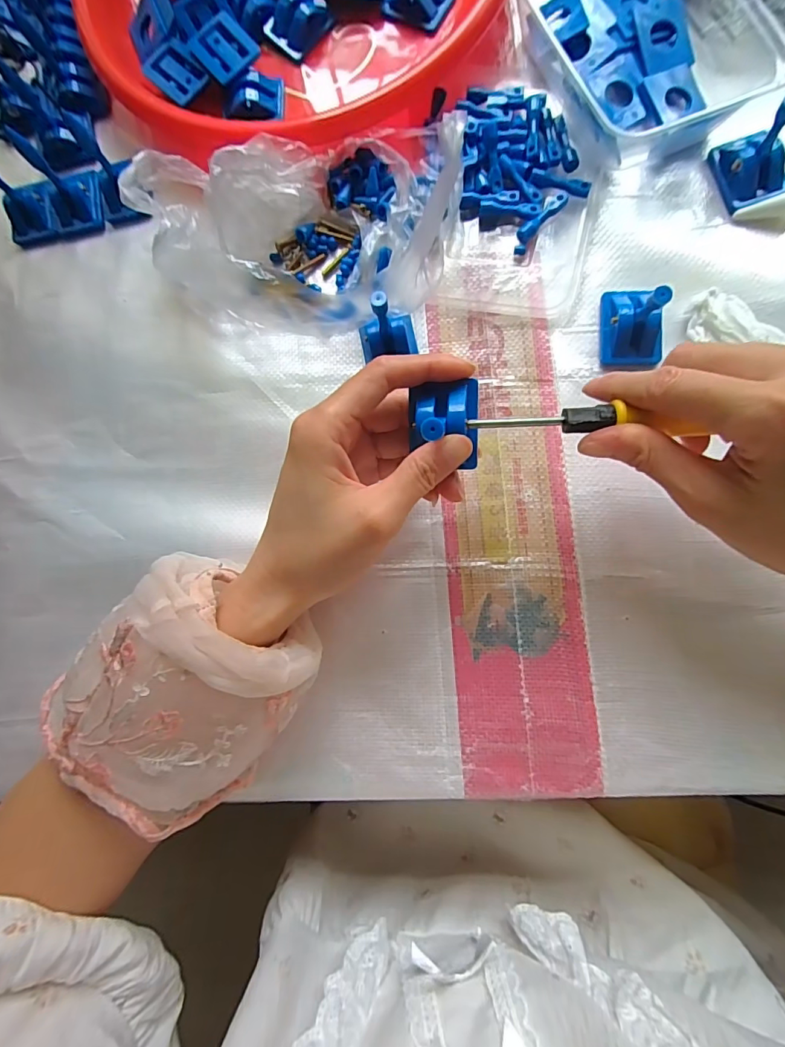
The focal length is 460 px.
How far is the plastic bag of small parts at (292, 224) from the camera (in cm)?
27.4
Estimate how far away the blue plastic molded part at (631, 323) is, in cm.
26.7
